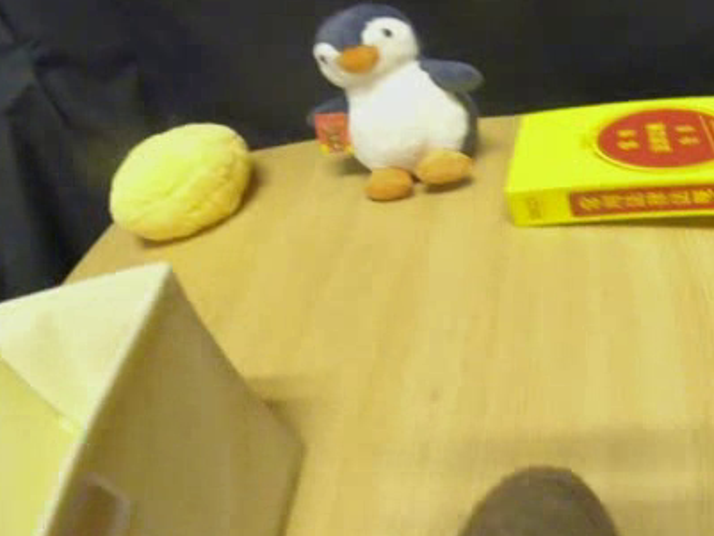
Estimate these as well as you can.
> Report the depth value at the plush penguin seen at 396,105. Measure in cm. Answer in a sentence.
Its depth is about 55.3 cm.
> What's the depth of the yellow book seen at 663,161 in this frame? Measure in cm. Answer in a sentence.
The depth is 42.9 cm.
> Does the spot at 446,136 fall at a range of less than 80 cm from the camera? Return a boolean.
True
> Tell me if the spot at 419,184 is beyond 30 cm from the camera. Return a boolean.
True
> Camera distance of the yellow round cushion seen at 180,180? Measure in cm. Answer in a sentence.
Its depth is about 60.8 cm.
